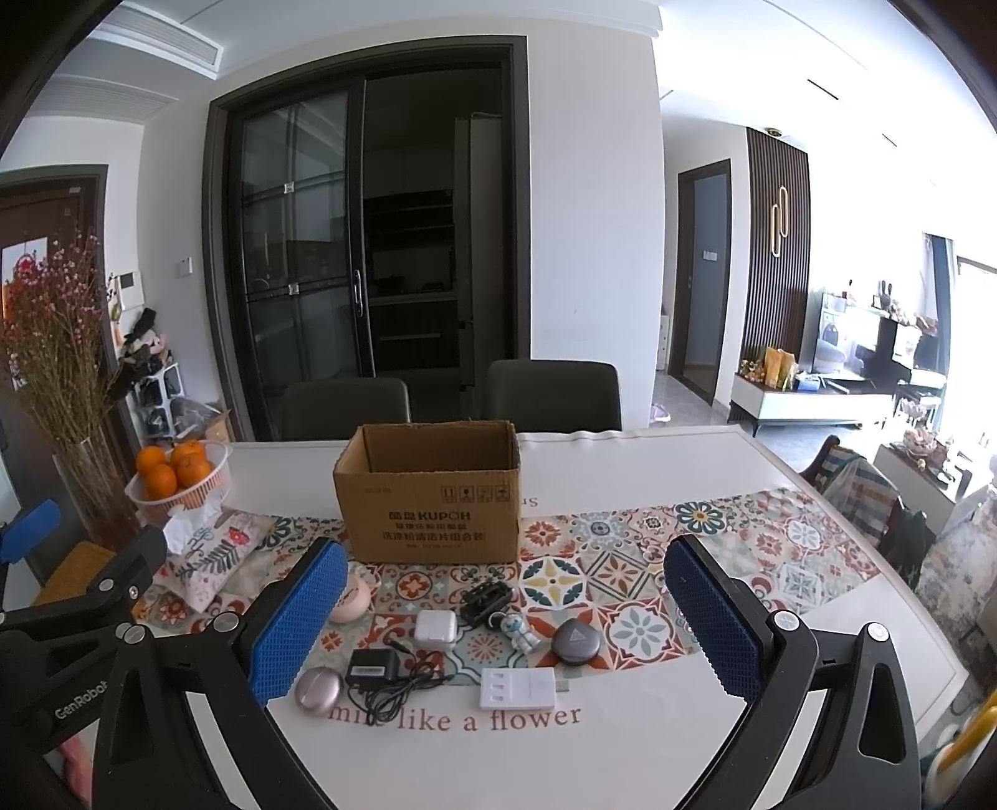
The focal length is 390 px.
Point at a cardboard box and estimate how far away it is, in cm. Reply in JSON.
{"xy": [430, 499], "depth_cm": 45.2}
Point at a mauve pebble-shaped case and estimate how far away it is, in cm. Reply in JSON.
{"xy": [318, 689], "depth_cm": 29.1}
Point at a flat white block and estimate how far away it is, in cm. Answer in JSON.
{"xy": [518, 689], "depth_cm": 32.0}
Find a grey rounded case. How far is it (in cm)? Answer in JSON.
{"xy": [575, 642], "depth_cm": 36.0}
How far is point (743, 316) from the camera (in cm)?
239.0
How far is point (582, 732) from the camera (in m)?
0.28
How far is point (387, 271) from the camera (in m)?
3.46
